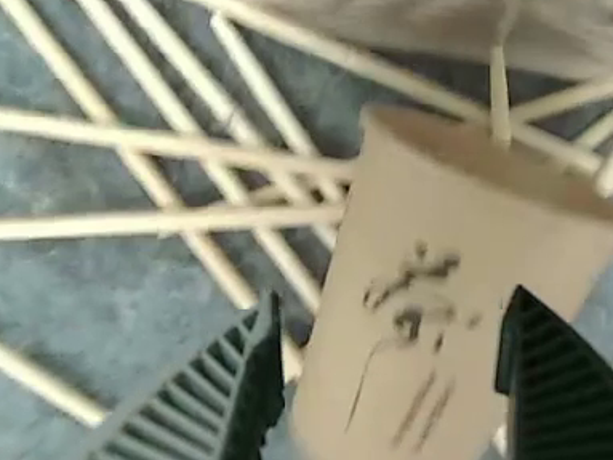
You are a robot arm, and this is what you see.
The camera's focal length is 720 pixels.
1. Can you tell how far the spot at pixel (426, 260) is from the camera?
about 16 cm
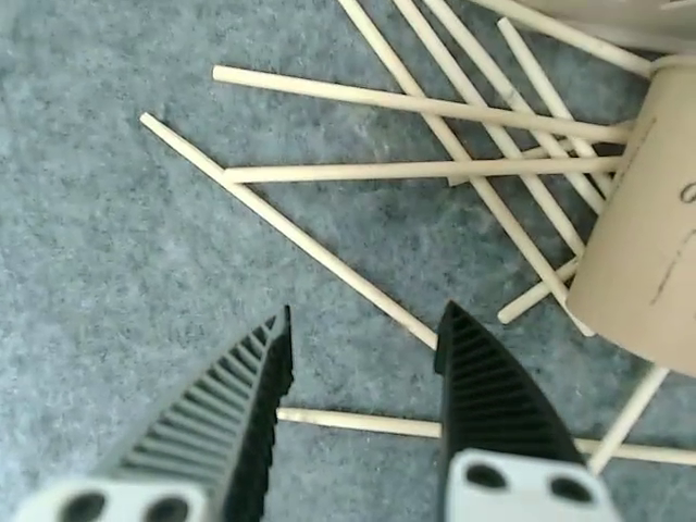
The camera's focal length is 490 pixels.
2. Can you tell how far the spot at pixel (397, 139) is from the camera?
about 19 cm
